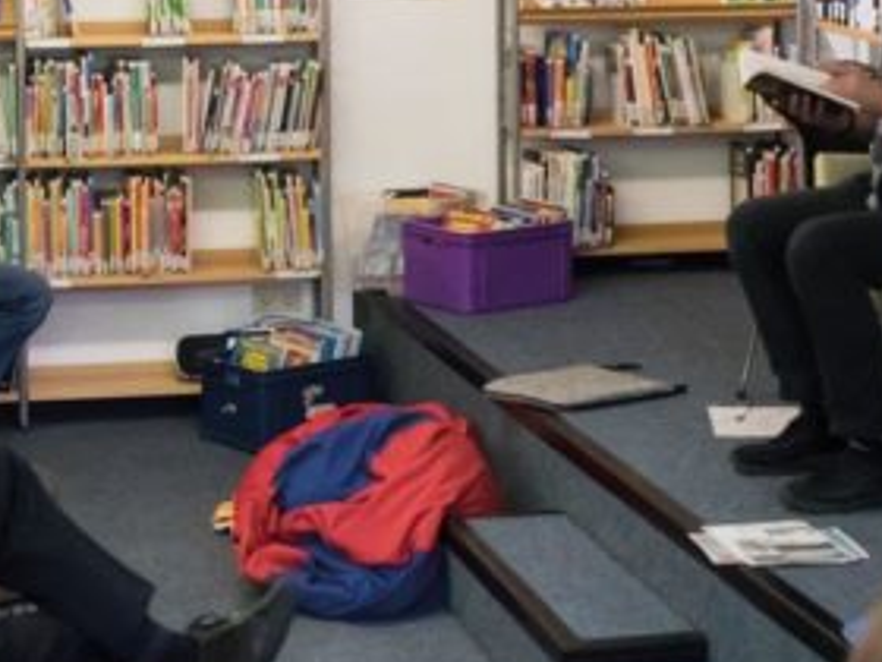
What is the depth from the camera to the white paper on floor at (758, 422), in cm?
544.7
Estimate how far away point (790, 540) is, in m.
4.430
